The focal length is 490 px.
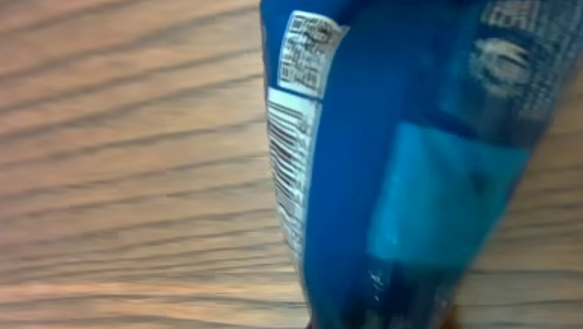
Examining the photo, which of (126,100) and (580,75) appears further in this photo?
(126,100)

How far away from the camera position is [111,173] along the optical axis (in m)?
0.167

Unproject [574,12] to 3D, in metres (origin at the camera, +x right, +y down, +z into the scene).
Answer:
(0.070, -0.038, 0.113)

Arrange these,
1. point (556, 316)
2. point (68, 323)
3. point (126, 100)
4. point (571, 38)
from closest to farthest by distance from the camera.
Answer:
point (571, 38) → point (556, 316) → point (126, 100) → point (68, 323)

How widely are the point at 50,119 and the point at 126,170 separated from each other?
1.16 inches

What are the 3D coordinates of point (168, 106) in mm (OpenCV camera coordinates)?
(-36, -17, 155)

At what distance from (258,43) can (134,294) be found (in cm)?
9.7

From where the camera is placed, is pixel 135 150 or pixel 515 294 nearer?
pixel 515 294

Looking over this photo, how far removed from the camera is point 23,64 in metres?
0.166

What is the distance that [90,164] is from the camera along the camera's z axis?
16.8 centimetres

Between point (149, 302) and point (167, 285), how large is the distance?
1.0 cm

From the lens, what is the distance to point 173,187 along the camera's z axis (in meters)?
0.162

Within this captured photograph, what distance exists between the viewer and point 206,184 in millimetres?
158

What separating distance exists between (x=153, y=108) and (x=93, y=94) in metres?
0.020

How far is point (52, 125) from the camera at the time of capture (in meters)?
0.168

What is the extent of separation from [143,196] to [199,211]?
19 millimetres

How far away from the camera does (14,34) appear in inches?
6.44

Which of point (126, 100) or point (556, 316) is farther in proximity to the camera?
point (126, 100)

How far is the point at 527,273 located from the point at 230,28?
111 millimetres

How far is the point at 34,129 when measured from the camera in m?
0.171

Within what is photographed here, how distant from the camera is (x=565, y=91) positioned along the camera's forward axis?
0.394ft

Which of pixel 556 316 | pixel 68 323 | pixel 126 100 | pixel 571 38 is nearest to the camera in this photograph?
pixel 571 38

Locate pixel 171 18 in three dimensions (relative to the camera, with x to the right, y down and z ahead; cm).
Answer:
(-3.4, -4.2, 14.8)
